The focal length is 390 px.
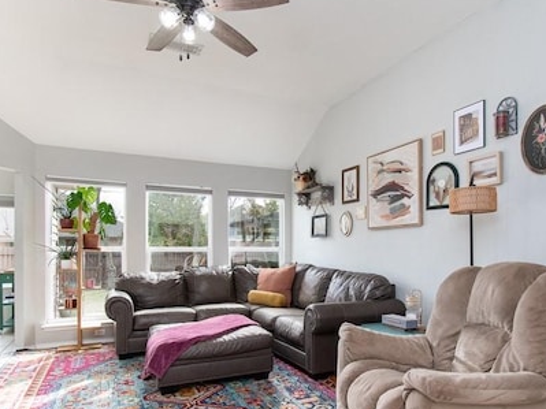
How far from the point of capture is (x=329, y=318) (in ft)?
10.5

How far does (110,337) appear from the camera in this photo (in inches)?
190

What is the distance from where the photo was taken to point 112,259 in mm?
5169

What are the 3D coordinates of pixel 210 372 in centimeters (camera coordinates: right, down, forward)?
(-50, 135, 305)

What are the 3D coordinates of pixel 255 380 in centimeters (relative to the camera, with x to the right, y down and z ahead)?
(-15, 150, 321)

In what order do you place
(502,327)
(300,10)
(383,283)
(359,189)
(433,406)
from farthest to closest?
(359,189) > (383,283) > (300,10) > (502,327) > (433,406)

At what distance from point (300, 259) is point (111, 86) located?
319 centimetres

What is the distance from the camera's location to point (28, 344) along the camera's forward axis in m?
4.51

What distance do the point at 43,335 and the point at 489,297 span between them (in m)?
4.69

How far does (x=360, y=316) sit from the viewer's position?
3.28m

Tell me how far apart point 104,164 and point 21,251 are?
137 cm

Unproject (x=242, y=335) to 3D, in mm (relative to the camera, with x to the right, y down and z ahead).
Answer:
(-244, 1098, 3191)

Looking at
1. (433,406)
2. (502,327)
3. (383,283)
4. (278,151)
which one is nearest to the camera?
(433,406)

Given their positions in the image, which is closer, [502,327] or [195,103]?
[502,327]

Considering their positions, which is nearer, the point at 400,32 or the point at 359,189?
the point at 400,32

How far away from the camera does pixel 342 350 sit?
2.17 meters

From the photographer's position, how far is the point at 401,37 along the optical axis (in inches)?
134

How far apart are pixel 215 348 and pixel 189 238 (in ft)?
8.73

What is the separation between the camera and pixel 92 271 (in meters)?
5.08

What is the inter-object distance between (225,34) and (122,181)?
3107 mm

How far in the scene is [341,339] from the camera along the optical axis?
222 cm

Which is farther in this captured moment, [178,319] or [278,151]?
[278,151]

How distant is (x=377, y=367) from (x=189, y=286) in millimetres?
3230
